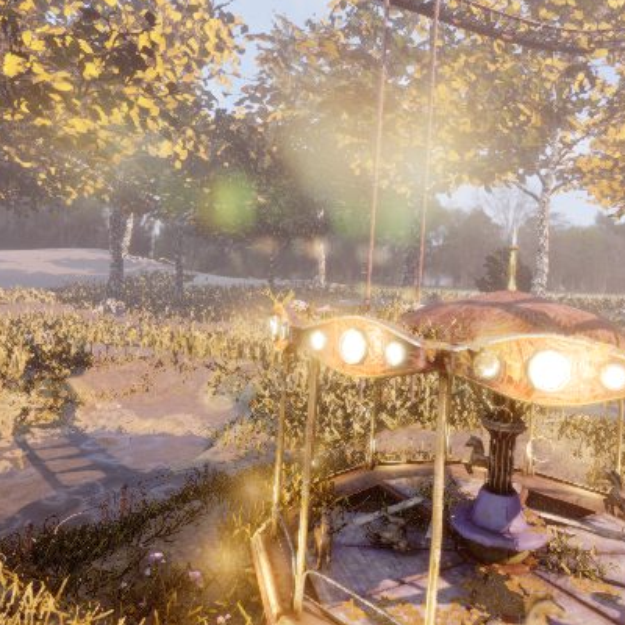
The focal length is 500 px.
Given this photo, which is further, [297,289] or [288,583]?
[297,289]

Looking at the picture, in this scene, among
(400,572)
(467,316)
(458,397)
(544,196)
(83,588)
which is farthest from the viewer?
(544,196)

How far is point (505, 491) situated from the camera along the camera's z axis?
8.29 meters

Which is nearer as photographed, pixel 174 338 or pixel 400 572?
pixel 400 572

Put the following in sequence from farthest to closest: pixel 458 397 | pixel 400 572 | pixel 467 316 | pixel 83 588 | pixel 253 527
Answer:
pixel 458 397 → pixel 253 527 → pixel 83 588 → pixel 400 572 → pixel 467 316

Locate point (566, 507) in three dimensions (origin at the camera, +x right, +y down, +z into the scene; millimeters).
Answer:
(5520, 4174, 10570)

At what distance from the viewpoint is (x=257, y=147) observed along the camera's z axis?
5091cm

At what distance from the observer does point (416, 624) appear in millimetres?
6602

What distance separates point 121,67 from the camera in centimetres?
2541

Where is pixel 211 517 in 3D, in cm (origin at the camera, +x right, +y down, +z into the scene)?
(-203, 426, 1120)

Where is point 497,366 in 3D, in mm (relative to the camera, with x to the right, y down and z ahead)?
(1756, 496, 4578)

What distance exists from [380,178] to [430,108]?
4621 cm

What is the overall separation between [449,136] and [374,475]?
34663 mm

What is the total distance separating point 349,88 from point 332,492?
33.6m

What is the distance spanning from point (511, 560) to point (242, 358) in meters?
19.7

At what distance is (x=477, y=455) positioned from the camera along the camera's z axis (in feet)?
36.4

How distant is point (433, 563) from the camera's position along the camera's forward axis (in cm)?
511

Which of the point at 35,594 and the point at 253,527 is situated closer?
the point at 35,594

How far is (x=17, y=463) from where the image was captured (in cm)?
1657

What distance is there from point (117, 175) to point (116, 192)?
1877mm

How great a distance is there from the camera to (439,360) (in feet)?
16.1

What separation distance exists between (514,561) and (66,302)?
56.9 meters

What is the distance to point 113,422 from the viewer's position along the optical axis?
67.6 feet
